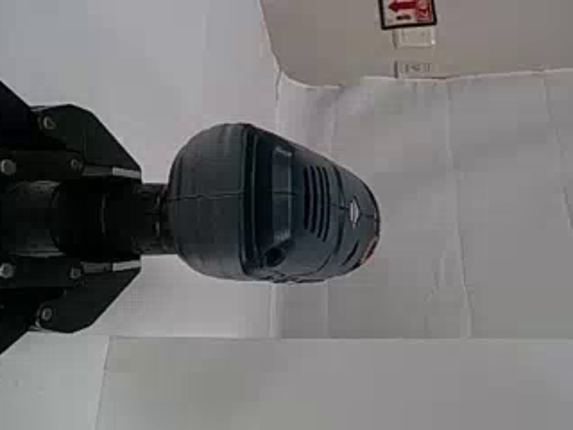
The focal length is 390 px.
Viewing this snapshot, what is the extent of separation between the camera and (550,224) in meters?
0.807

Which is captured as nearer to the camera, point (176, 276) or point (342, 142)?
point (176, 276)

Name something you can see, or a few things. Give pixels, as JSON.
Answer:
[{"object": "drill", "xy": [274, 210]}]

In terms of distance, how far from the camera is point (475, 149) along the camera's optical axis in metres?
0.889

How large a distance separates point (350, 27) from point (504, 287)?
0.884 meters

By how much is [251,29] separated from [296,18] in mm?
559

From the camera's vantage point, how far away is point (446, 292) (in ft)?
2.605

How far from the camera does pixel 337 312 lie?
2.675ft

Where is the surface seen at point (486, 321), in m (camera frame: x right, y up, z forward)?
(0.403, -0.215, 0.764)

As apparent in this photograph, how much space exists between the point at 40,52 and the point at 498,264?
84.4cm

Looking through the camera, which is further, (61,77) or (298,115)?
(298,115)

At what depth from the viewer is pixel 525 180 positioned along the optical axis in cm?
84.6

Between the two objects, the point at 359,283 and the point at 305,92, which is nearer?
the point at 359,283

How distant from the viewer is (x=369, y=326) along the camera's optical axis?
796 millimetres

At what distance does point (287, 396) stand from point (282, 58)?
118.8 centimetres

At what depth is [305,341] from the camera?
9.55 inches

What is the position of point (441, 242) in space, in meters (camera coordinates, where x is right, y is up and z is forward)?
(0.336, -0.060, 0.829)

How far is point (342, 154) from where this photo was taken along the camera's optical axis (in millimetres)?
934
